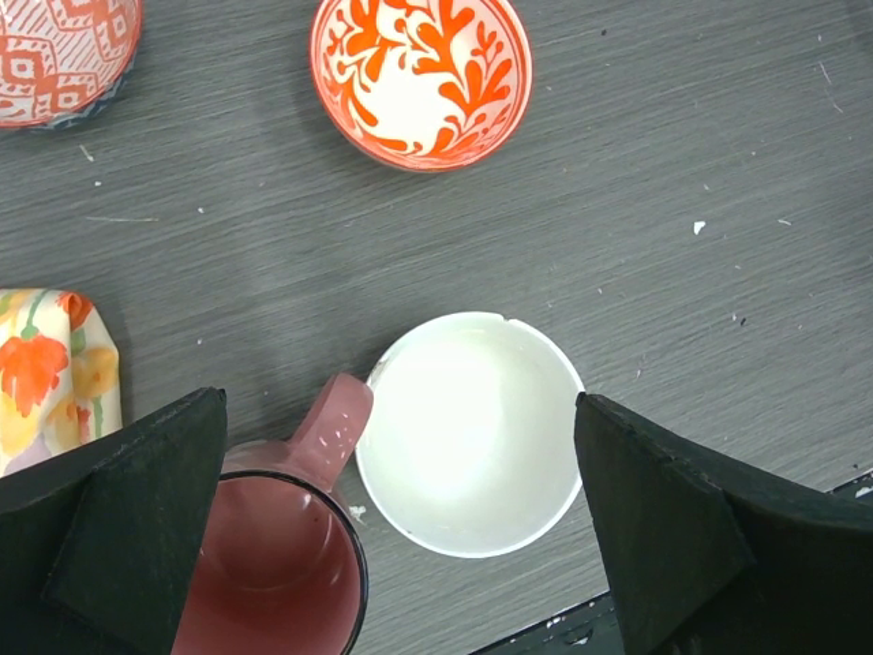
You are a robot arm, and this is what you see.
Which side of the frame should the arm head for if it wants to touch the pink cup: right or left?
left
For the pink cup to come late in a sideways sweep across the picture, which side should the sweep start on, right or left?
right
